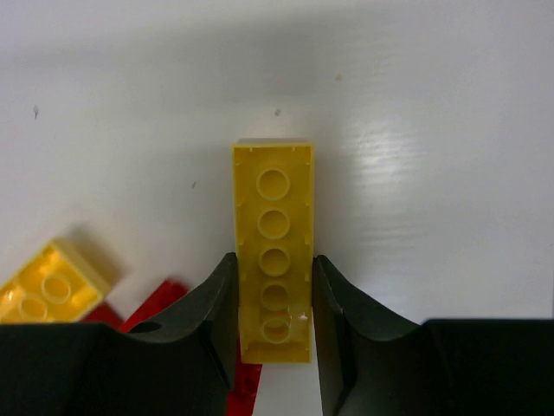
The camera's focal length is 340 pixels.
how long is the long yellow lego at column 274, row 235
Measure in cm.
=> 8.8
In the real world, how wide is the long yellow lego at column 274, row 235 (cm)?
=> 3.0
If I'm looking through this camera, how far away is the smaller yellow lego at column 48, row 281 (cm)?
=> 13.9
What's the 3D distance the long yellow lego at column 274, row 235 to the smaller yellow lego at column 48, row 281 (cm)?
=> 9.6
